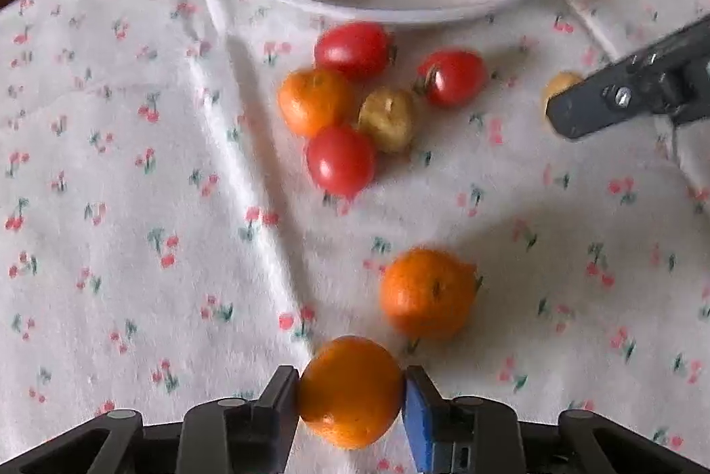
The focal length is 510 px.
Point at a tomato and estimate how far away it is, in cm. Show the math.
Location: (338, 155)
Opposite edges: (309, 141), (372, 179)
Size in pixels = √((372 - 309)² + (179 - 141)²) = 74 px
True size ≈ 2.9 cm
Depth = focal length × true size / size in pixels = 510 × 2.9 / 74 = 20.0 cm
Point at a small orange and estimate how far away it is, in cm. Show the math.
Location: (315, 100)
Opposite edges: (282, 114), (348, 83)
Size in pixels = √((348 - 282)² + (114 - 83)²) = 73 px
True size ≈ 3.1 cm
Depth = focal length × true size / size in pixels = 510 × 3.1 / 73 = 21.7 cm
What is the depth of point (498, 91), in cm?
22.6
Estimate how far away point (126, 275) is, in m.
0.196
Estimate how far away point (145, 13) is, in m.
0.261
